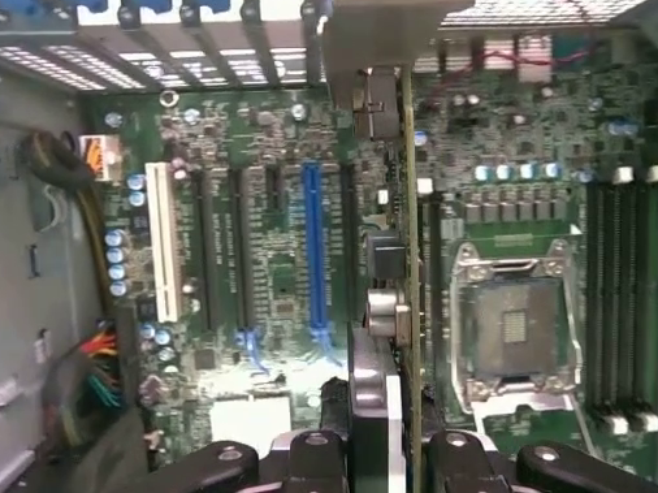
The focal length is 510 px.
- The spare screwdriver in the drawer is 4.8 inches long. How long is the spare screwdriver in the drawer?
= The spare screwdriver is 4.8 inches long.
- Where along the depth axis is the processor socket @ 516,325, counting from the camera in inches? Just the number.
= 11.7
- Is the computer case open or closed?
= Open
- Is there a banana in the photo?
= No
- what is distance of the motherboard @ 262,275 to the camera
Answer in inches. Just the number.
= 11.5
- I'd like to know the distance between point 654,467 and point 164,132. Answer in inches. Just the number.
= 14.0
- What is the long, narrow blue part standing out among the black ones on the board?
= It is an expansion card slot.
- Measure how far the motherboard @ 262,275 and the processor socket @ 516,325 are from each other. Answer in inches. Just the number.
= 6.0
